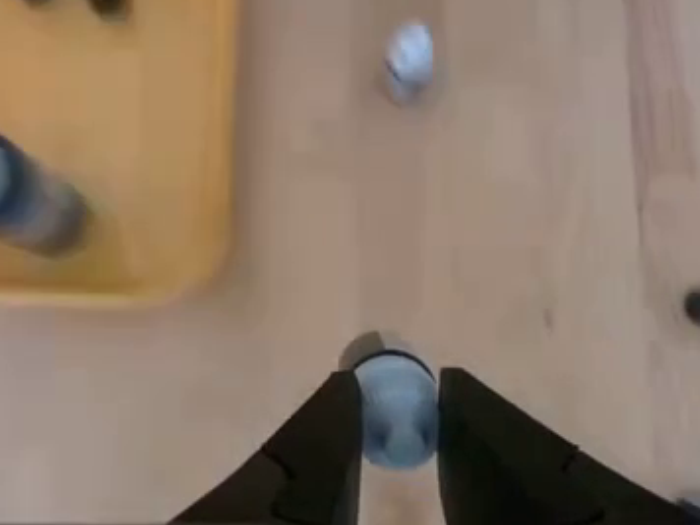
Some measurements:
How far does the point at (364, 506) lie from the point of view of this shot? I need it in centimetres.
~28.3 cm.

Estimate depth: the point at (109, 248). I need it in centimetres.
~28.3 cm.

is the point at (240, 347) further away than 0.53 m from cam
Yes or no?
No.

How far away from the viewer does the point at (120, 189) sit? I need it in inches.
~11.4 in.

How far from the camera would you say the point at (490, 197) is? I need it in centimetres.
~31.3 cm.

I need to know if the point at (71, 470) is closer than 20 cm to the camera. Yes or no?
No.

